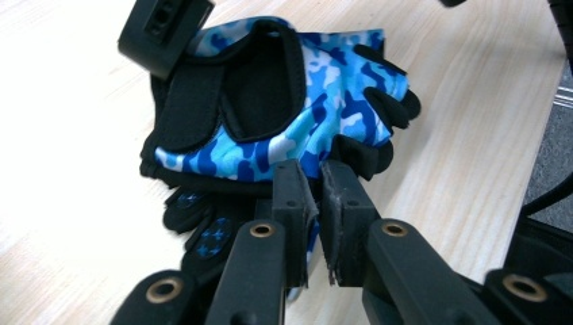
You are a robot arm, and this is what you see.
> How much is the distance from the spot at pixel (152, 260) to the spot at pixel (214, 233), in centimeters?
4.1 cm.
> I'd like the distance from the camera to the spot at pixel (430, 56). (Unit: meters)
0.178 m.
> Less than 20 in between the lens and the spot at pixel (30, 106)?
Yes.
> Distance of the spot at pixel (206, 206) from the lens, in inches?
5.1 in.
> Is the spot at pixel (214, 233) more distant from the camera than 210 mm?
No.
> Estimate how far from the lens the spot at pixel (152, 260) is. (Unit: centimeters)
12.6 cm.
